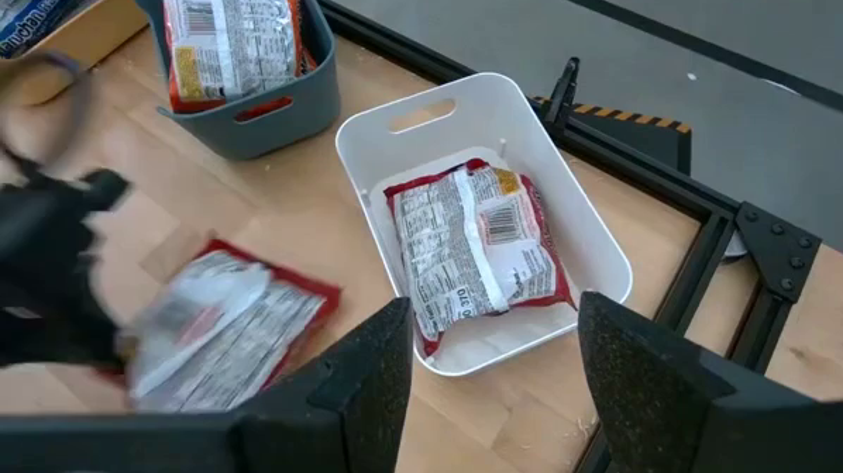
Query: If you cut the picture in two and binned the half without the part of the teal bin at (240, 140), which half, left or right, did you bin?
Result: right
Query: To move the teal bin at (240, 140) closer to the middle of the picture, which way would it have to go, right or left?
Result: right
